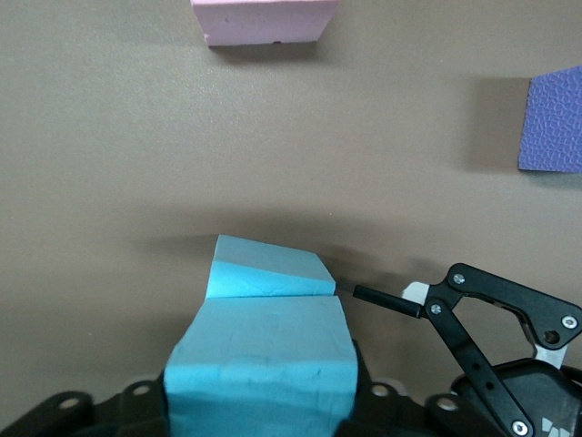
The camera is separated from point [92, 55] by 190 mm.
The depth of point [407, 387] is 259 mm.
Point [474, 171] and point [186, 314] sit about 211 mm from each other.
In this image, the depth of point [426, 40] is roughly 214 mm.
The image puts point [297, 187] at a depth of 220 mm.
As the crow flies, point [111, 341] to point [92, 55] is 169 mm.
